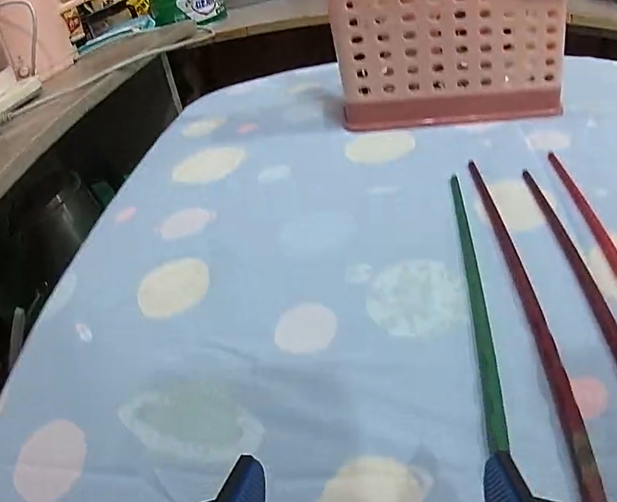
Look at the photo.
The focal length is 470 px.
Operator: In terms of depth, which comes first from the camera: the surface at 305,168 or the surface at 357,355?
Robot: surface at 357,355
Operator: In terms of depth, which comes first from the camera: the surface at 132,349 or the surface at 420,365?
Robot: surface at 420,365
Operator: In terms of depth, which comes first from the camera: the surface at 527,288 or the surface at 541,20?
Robot: surface at 527,288
